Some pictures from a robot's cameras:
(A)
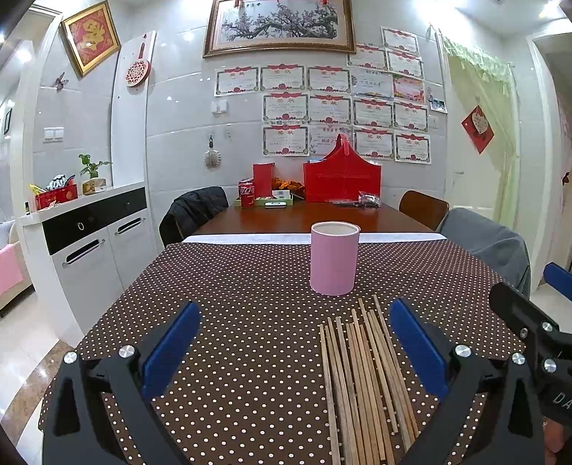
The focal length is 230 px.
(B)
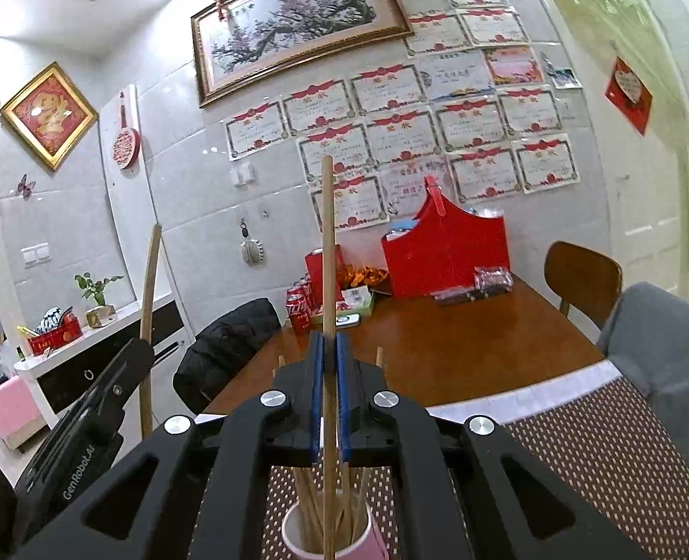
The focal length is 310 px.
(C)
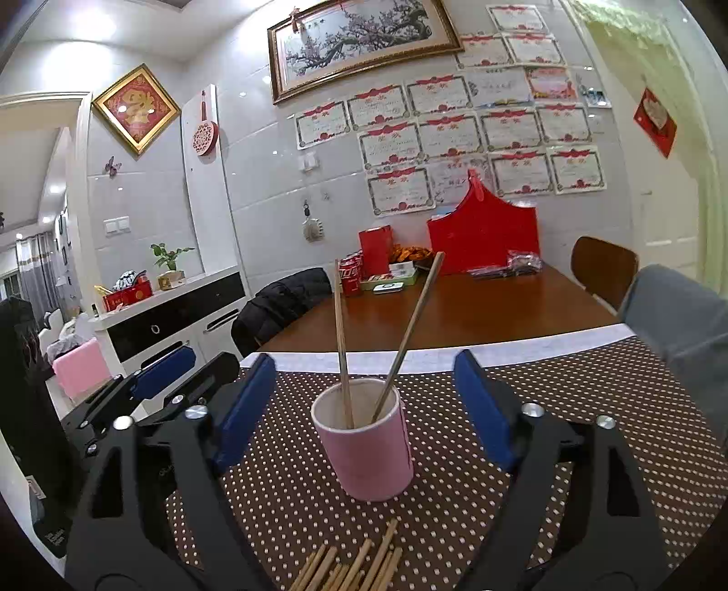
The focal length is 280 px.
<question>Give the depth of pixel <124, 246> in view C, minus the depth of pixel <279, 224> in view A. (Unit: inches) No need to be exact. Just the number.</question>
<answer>10</answer>
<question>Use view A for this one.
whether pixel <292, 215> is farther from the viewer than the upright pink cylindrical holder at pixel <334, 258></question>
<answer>Yes</answer>
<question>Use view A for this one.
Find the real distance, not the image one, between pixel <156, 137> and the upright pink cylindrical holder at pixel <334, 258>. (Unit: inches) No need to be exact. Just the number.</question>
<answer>60</answer>
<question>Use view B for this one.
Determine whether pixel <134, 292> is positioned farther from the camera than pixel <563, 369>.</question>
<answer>Yes</answer>
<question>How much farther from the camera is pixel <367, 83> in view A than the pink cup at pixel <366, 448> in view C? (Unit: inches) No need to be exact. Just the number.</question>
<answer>39</answer>
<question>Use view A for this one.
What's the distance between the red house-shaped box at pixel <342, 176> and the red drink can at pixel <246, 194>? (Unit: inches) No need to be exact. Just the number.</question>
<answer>20</answer>
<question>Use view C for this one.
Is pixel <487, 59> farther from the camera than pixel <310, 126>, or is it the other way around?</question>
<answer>pixel <310, 126></answer>
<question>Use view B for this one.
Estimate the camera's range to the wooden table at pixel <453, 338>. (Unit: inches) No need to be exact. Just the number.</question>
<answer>27</answer>
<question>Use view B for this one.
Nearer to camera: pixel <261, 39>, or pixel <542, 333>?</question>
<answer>pixel <542, 333></answer>
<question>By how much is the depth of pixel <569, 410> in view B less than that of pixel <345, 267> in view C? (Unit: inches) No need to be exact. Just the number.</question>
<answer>26</answer>
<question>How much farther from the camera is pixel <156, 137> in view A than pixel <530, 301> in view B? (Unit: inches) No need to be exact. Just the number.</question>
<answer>23</answer>
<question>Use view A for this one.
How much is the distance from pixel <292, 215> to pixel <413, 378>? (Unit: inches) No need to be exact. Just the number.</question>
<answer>31</answer>
